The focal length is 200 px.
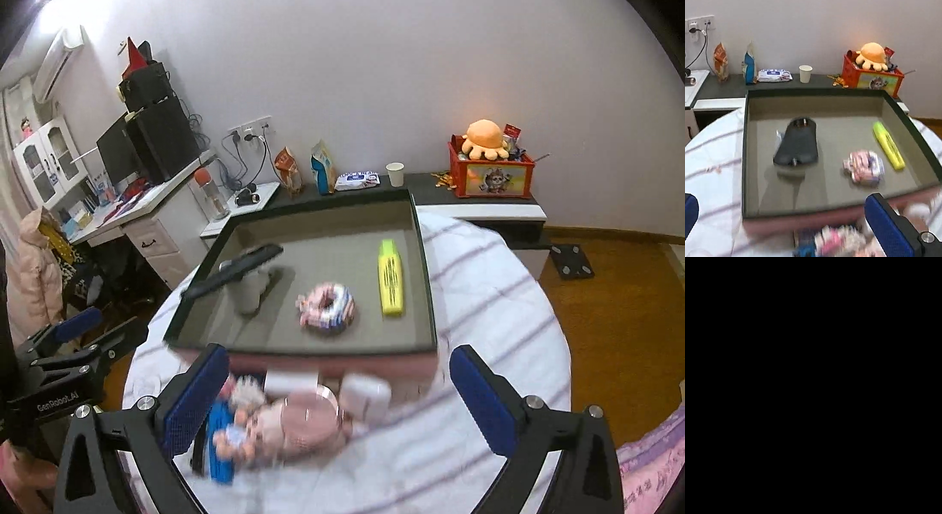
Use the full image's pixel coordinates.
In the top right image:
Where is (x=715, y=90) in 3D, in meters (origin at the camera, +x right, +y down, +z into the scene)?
(-0.524, -0.212, 0.984)

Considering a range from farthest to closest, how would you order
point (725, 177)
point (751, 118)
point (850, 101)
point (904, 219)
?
point (850, 101) → point (751, 118) → point (725, 177) → point (904, 219)

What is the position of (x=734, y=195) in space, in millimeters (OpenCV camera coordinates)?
(-104, 90, 243)

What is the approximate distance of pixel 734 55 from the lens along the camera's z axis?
108.1 cm

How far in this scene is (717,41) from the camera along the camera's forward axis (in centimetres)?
100.3

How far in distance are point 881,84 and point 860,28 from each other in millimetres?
367

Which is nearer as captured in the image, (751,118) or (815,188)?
(815,188)

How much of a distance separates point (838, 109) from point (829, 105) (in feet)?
0.071

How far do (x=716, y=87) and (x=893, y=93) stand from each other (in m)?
1.036

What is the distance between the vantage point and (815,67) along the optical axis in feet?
4.044

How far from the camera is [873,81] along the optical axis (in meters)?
1.076

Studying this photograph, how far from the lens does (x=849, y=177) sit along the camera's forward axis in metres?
0.290

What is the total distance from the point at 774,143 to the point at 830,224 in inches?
6.39

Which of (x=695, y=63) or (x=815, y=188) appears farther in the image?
(x=695, y=63)

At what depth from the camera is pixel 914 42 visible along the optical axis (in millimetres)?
1197

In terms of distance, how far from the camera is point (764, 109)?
0.362 meters

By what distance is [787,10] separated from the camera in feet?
3.193

